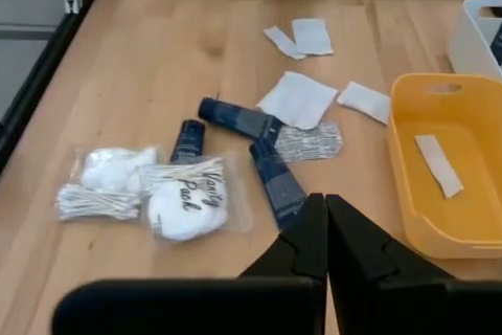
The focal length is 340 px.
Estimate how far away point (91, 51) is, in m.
0.500
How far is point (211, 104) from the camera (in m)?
0.418
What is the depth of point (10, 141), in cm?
40.2
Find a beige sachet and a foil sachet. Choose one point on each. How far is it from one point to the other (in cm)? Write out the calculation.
Beige sachet: pixel (438, 164), depth ≈ 40.9 cm
Foil sachet: pixel (307, 140), depth ≈ 42.6 cm
Offset in the image plane ≈ 16.0 cm
Depth offset = 42.6 - 40.9 = 1.7 cm
Straight-line distance = √(offset in the image plane² + depth offset²) = √(16.0² + 1.7²) = 16.1 cm
